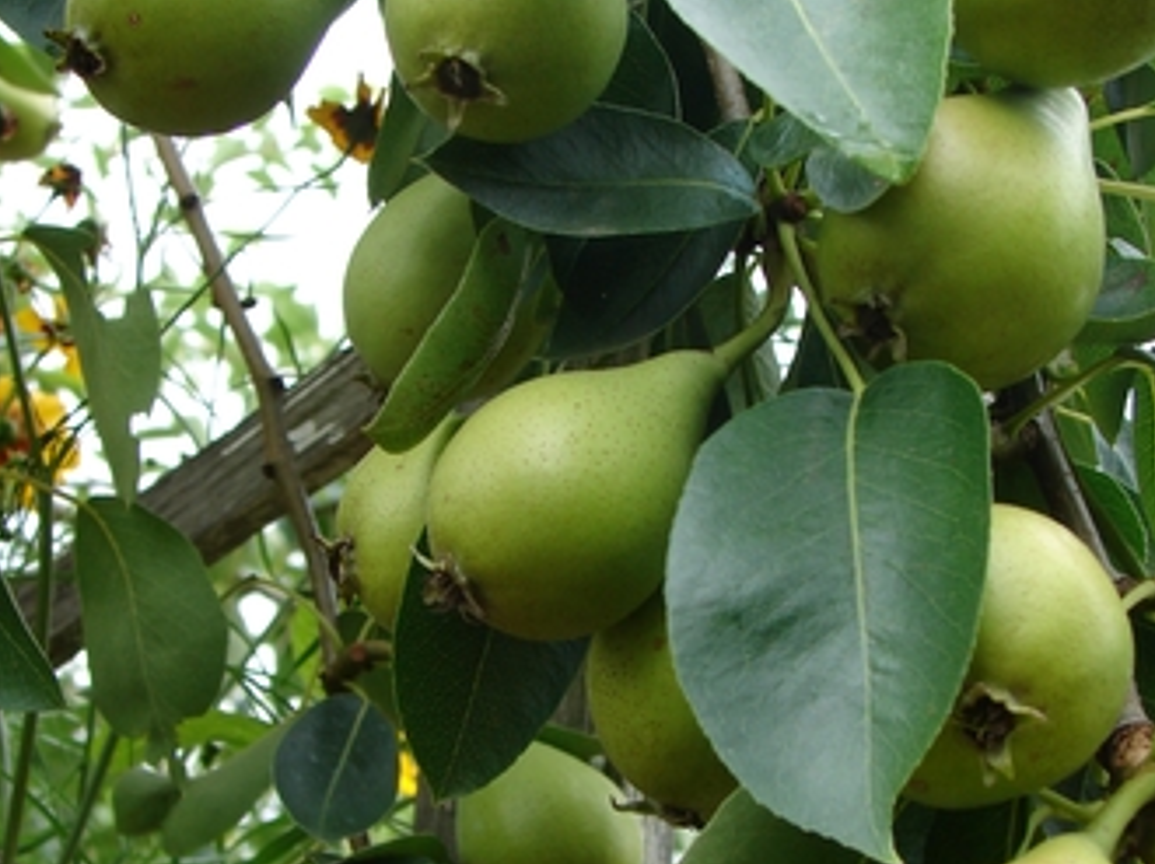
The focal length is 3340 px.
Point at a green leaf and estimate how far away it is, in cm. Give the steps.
Location: (834, 592)
Edges: (796, 823), (876, 379)
Span in the image = √((876 − 796)² + (823 − 379)²) = 451 px
Actual span ≈ 8.0 cm
Depth = focal length × actual span ÷ span in the image = 3340 × 8.0 ÷ 451 = 59.2 cm
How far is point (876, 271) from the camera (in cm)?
63.5
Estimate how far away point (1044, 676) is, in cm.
59.2
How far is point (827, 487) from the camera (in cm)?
61.5
